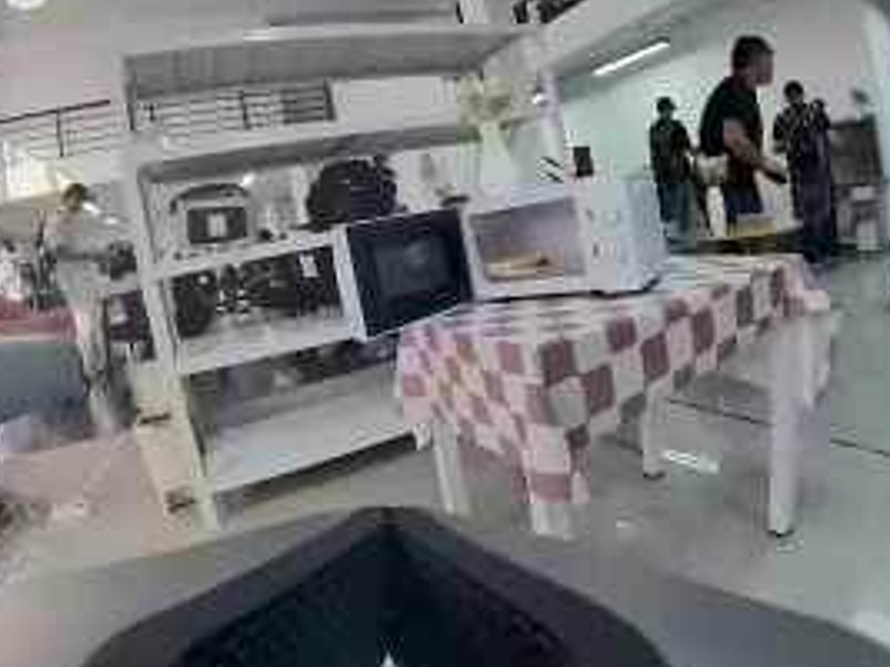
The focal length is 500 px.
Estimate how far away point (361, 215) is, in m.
2.675
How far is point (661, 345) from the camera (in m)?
0.856
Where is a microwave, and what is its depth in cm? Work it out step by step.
Location: (408, 265)
Edge pixels: (394, 215), (412, 320)
Span in pixels = √((412 - 394)² + (320 - 215)²) = 107 px
Actual span ≈ 23.4 cm
Depth = focal length · actual span / span in pixels = 500 · 23.4 / 107 = 109.3 cm
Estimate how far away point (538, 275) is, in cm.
117.6
